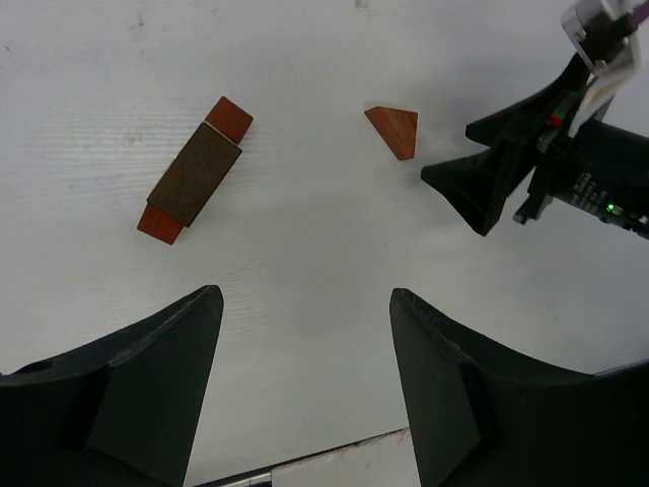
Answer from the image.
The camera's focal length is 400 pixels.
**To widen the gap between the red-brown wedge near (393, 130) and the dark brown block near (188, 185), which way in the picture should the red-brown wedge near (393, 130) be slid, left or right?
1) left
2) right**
2

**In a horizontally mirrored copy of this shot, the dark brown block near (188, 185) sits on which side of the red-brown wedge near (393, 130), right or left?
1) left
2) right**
2

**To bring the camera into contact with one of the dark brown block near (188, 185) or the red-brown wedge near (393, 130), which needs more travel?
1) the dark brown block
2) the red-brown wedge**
2

